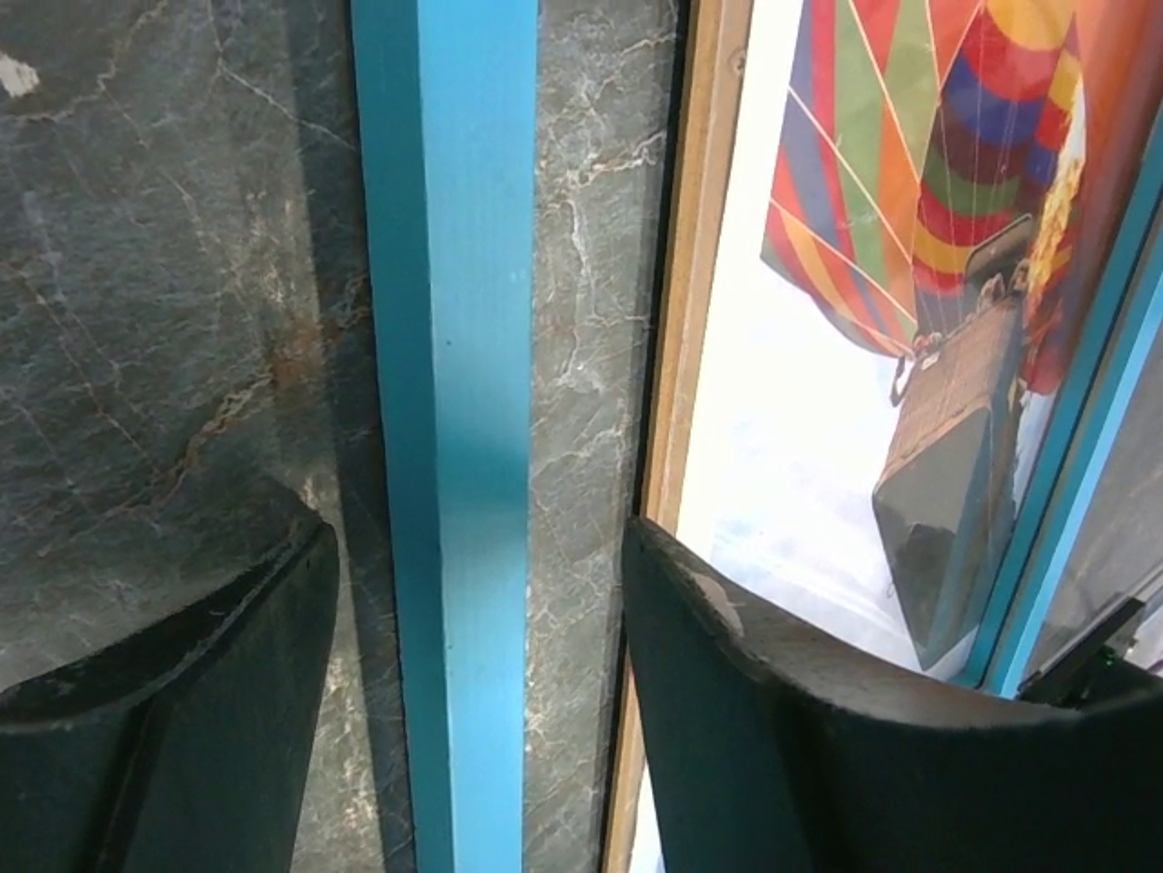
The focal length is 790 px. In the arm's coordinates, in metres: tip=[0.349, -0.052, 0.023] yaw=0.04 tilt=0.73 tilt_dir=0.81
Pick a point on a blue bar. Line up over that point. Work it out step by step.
Blue bar: pixel (442, 50)
Spot straight below the gripper: (475, 536)
Gap right in the image: about -0.007 m
Gap up in the image: about 0.082 m
Image right, in the arm's axes = (cos(yaw), sin(yaw)) = (cos(0.04), sin(0.04)) = (0.999, 0.040)
Image up, in the arm's axes = (-sin(yaw), cos(yaw)) = (-0.040, 0.999)
Move = gap right * image right + gap up * image up = -0.007 * (0.999, 0.040) + 0.082 * (-0.040, 0.999) = (-0.010, 0.082) m
New position = tip + move = (0.349, -0.052) + (-0.010, 0.082) = (0.339, 0.030) m
Length of the move = sqrt((-0.010)^2 + 0.082^2) = 0.083 m
Lined up to begin with (within 0.02 m)? 0.083 >= 0.02, so no
